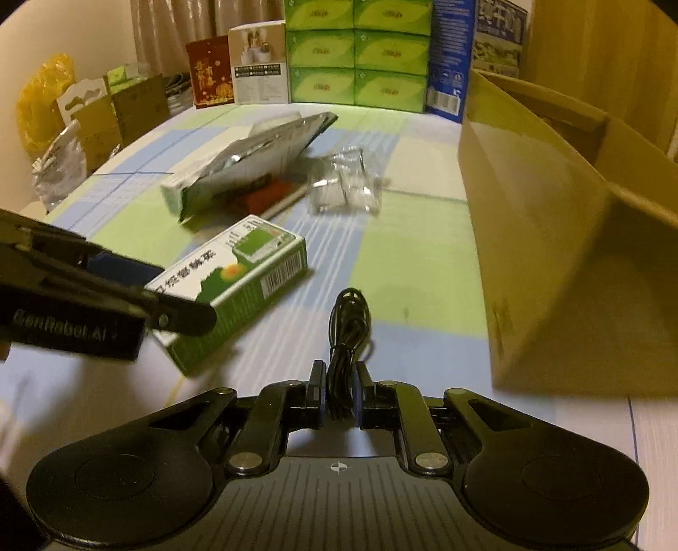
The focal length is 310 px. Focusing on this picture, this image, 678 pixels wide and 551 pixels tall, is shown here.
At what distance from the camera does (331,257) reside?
0.25 meters

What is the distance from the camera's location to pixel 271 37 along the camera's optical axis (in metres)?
0.46

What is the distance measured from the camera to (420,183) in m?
0.33

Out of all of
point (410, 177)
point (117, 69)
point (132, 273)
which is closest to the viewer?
point (132, 273)

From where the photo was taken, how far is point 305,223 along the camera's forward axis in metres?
0.28

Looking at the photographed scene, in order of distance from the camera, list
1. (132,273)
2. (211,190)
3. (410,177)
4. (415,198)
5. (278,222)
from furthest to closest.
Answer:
(410,177) > (415,198) > (278,222) > (211,190) > (132,273)

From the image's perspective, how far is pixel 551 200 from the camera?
11.3 centimetres

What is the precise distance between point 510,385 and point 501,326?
0.113ft

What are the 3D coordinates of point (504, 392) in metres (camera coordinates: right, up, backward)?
(0.099, -0.059, -0.163)

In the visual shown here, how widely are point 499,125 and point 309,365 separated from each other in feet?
0.69

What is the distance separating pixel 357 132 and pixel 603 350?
17.25 inches

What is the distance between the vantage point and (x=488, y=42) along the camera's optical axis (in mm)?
390

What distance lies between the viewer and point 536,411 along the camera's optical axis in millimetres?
153

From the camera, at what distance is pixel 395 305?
212 millimetres

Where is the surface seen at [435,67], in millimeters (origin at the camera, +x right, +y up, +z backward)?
(181, 418, -459)

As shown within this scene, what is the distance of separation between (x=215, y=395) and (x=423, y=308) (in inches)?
6.24

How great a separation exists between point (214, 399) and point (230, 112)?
63.9 cm

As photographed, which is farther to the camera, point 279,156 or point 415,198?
point 415,198

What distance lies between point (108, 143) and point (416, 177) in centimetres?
121.4

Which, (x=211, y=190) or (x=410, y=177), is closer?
(x=211, y=190)

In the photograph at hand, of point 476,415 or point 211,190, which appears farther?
point 211,190

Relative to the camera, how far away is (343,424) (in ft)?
0.51

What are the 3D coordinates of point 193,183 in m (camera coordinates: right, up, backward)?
(-0.112, 0.085, -0.217)
